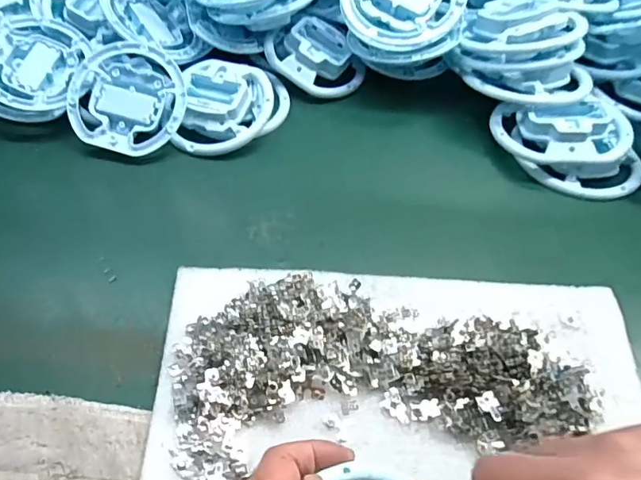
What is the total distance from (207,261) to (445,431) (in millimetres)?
195

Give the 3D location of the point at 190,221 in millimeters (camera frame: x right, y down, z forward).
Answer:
(-108, -15, 401)

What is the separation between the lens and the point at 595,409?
1.131ft

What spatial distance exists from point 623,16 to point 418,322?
0.38 meters

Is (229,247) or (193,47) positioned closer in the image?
(229,247)

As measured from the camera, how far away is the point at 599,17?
0.56 metres

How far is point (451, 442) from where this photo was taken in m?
0.32

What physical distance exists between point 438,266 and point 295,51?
24.5 cm

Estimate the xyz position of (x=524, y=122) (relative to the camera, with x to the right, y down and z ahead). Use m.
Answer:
(0.171, -0.102, 0.495)

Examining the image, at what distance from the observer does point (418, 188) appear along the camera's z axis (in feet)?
1.54

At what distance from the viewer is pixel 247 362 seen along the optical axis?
31.2 centimetres

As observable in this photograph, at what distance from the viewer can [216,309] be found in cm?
34.0

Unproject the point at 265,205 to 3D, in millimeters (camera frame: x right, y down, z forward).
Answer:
(-49, -28, 424)

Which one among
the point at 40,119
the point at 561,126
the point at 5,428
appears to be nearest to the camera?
the point at 5,428

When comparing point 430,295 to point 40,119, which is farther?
point 40,119

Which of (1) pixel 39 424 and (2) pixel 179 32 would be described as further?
(2) pixel 179 32

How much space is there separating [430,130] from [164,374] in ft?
1.12

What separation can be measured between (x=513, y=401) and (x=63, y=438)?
10.70 inches

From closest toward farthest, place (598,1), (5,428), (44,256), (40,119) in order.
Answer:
(5,428)
(44,256)
(40,119)
(598,1)

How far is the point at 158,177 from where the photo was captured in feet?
1.39

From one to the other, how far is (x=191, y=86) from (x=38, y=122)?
0.15m

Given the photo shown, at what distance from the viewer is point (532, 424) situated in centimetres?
32.8

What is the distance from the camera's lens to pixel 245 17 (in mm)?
478
